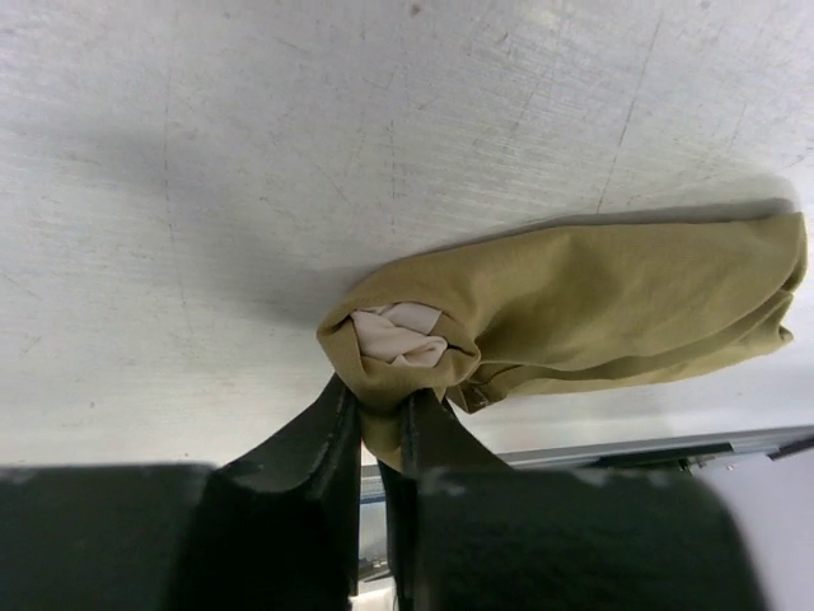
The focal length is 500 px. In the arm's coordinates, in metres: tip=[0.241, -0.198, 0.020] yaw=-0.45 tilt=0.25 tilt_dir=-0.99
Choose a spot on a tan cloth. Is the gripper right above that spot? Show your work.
Tan cloth: pixel (606, 306)
Where the gripper would land: (381, 337)
Error right in the picture ≈ 0.059 m
Error up in the picture ≈ 0.023 m
Picture right, in the arm's axes = (cos(yaw), sin(yaw)) = (cos(-0.45), sin(-0.45)) = (0.900, -0.435)
Picture up, in the arm's axes = (-sin(yaw), cos(yaw)) = (0.435, 0.900)
Move = error right * picture right + error up * picture up = 0.059 * (0.900, -0.435) + 0.023 * (0.435, 0.900) = (0.063, -0.005) m
Goal = tip + move = (0.241, -0.198) + (0.063, -0.005) = (0.304, -0.203) m
Length of the move = sqrt(0.063^2 + (-0.005)^2) = 0.063 m
Lined up (within 0.02 m)? 0.063 >= 0.02, so no
